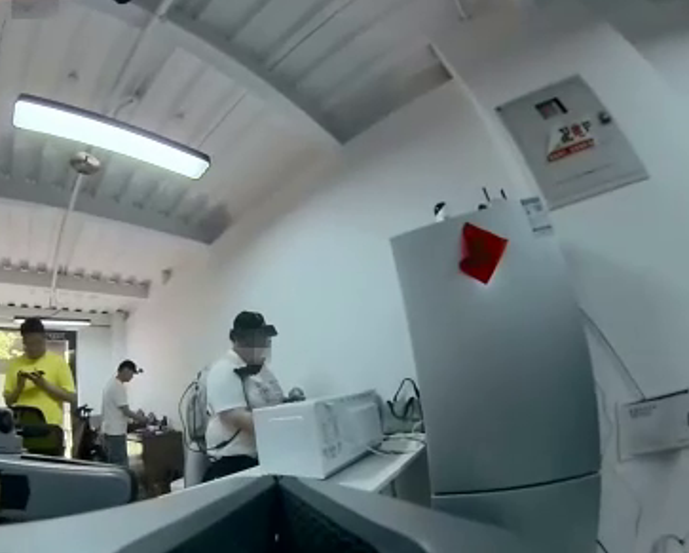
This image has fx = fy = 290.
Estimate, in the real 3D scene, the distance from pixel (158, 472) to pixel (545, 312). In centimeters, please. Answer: About 353.0 cm, straight-line.
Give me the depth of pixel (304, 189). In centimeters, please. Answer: Somewhere near 225.9 cm.
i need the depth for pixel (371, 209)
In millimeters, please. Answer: Pixel (371, 209) sits about 1890 mm away.
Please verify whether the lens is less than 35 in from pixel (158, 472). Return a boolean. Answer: false
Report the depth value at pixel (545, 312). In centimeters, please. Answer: About 77.6 cm.
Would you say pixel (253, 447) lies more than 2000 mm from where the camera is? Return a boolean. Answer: false
